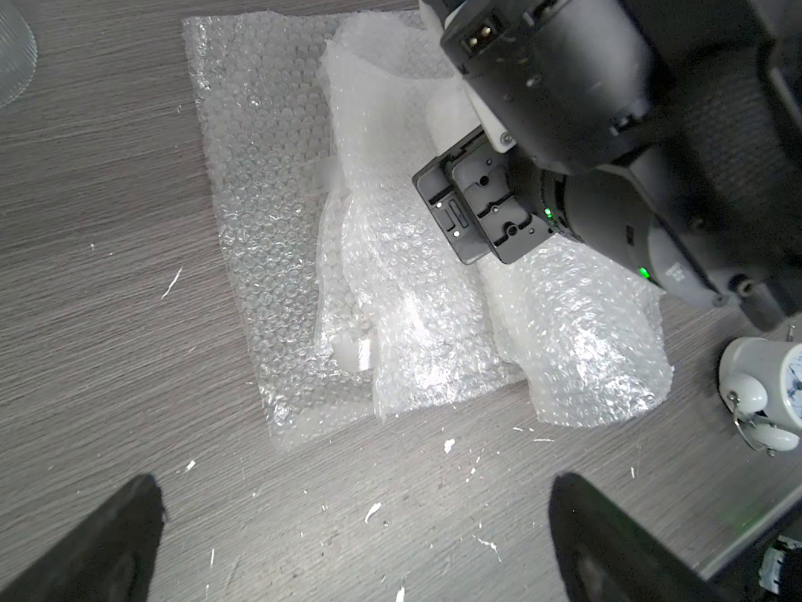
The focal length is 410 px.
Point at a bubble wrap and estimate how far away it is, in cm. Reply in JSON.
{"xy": [263, 111], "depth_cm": 32.1}
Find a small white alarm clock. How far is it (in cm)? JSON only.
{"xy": [779, 383], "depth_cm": 36.2}
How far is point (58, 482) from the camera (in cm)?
25.2
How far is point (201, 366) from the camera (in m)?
0.284
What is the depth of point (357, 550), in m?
0.294
